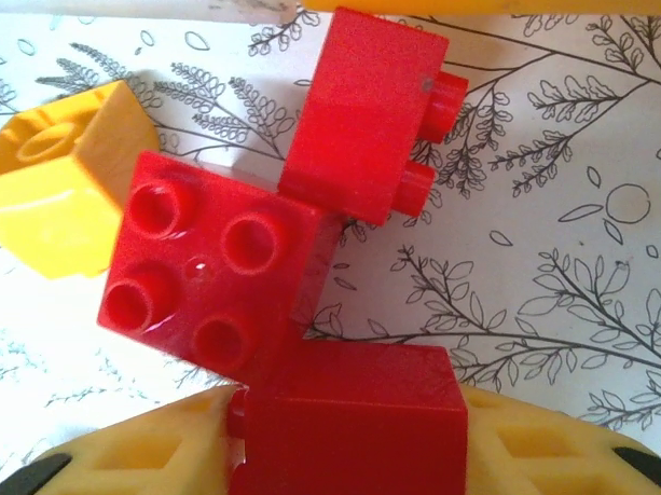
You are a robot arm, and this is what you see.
Can you see whether the spot at column 136, row 78 or the red brick at column 358, row 416 is farther from the camera? Return JSON.
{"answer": "spot at column 136, row 78"}
what depth is the orange-yellow brick at column 56, row 195 at
Report lengths in inches. Return JSON.
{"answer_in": 3.3}
Is the camera closer to the spot at column 484, row 235 than to the spot at column 175, row 465? Return JSON.
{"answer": false}
How far does the orange-yellow brick at column 56, row 195 sit from the spot at column 136, row 78? Report lengths in inches. Return JSON.
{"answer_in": 1.6}
Measure the red brick at column 358, row 416 to the spot at column 67, row 198, straight line. Report lengths in inches. Return JSON.
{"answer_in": 2.7}
Depth to the spot at column 215, row 72, please. Report lengths in inches. Return JSON.
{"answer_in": 4.0}
